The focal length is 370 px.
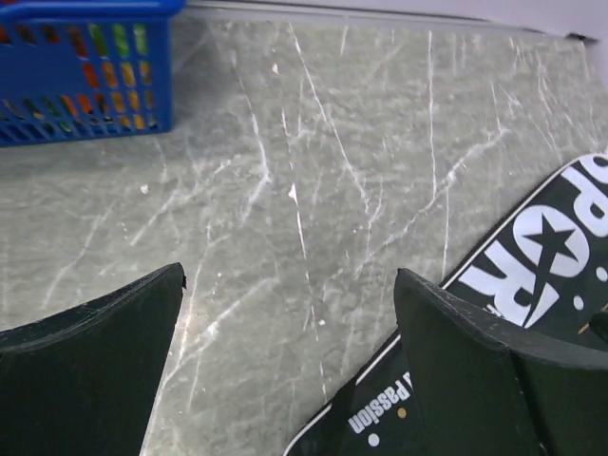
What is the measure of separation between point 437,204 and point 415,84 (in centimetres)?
20.3

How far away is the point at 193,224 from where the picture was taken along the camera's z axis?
1.416 ft

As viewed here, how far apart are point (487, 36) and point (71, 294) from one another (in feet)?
2.43

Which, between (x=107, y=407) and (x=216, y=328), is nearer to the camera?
(x=107, y=407)

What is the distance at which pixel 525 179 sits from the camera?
555 millimetres

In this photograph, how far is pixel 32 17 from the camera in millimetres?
261

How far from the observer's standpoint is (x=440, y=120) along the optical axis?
55.9cm

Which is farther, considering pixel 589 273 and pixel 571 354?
pixel 589 273

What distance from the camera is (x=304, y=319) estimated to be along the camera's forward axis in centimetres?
42.0

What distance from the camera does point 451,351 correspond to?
91 mm

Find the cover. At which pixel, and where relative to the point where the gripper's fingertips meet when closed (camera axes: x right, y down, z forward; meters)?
(532,276), offset (0.297, 0.041, 0.317)

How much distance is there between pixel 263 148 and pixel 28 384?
43.8cm

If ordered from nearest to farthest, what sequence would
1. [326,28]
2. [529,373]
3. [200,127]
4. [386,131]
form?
[529,373] → [200,127] → [386,131] → [326,28]

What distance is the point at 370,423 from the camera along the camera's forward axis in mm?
364

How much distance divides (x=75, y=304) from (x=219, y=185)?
0.659 ft

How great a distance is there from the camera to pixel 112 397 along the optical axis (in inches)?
3.74

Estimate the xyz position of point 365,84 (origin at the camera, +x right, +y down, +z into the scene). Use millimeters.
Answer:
(93, -218, 553)

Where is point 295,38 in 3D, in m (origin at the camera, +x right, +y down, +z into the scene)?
(-0.010, -0.288, 0.555)
